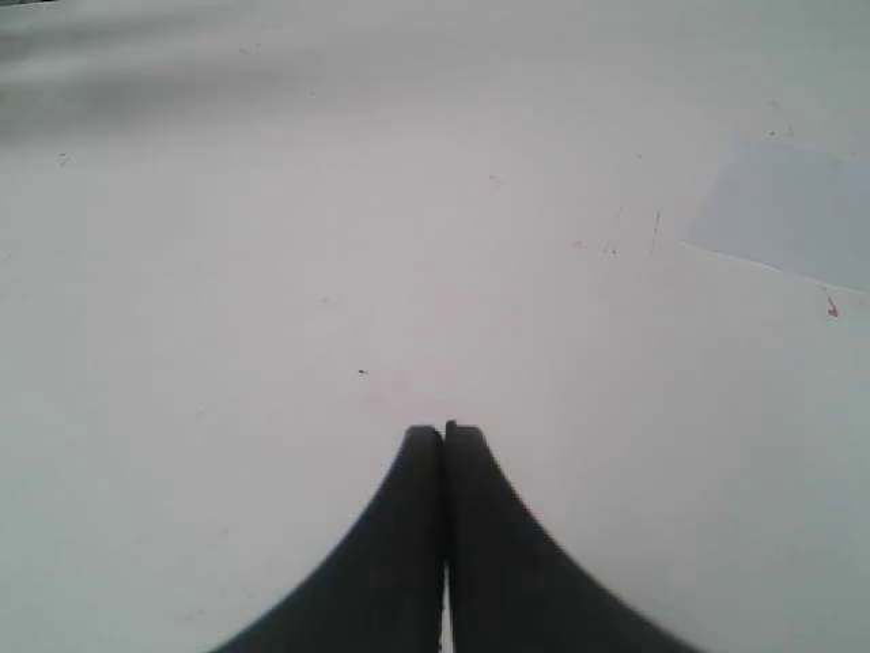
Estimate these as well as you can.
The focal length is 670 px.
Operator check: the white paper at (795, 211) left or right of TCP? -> right
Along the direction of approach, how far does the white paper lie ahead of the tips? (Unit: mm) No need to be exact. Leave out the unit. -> 243
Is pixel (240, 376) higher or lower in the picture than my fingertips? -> higher
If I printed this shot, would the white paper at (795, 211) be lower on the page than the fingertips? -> no
